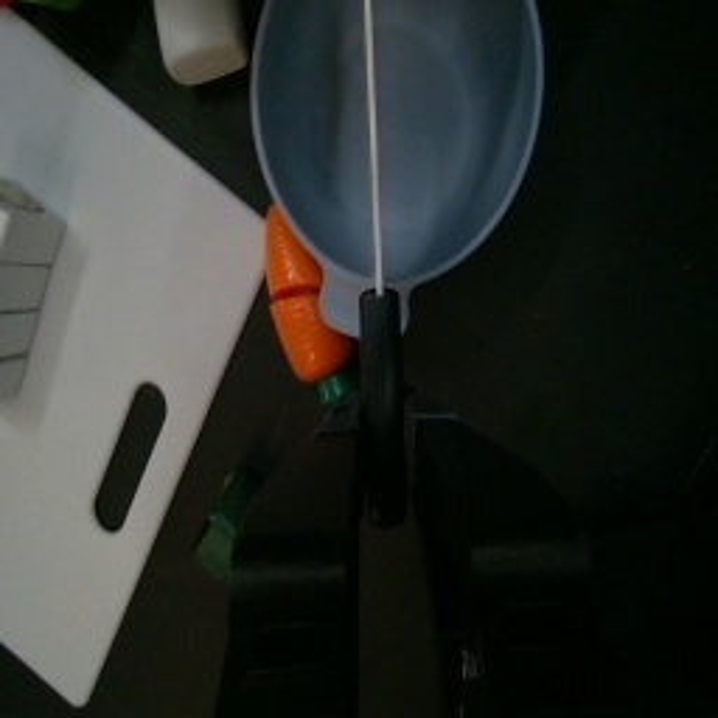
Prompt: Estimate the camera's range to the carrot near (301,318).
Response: 22.1 cm

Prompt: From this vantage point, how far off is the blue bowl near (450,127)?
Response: 22.4 cm

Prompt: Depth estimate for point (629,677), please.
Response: 22.4 cm

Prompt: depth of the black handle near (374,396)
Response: 12.0 cm

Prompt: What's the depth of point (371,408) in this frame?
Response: 12.1 cm

